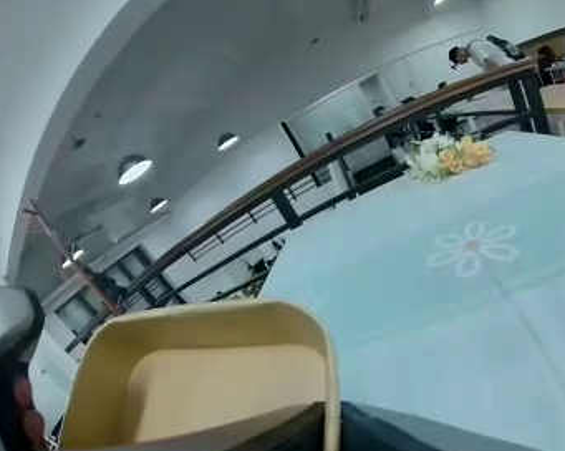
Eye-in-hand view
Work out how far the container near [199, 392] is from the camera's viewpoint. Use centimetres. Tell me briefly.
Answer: 14.3 cm.
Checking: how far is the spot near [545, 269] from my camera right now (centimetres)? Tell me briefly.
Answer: About 20.6 cm from the camera.
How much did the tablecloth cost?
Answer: Can't tell from the photo
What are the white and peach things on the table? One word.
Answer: Flowers
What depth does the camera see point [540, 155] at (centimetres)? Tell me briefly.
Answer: 45.0 cm.
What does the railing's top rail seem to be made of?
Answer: Brown wood, it seems
